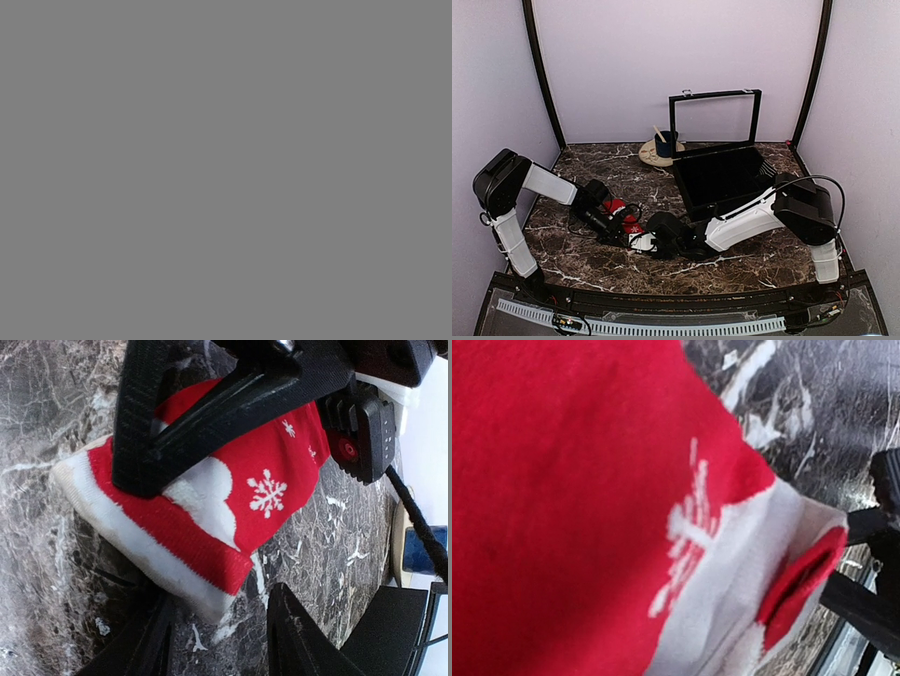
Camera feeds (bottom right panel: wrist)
Which of these two is further from the camera: pixel <702, 504>, the socks @ <538, 507>?
I think pixel <702, 504>.
Which of these two is further from the camera: pixel <568, 394>, pixel <747, 486>?
I think pixel <747, 486>.
Depth reading at pixel <801, 562>? A rough figure will do.
About 9cm.
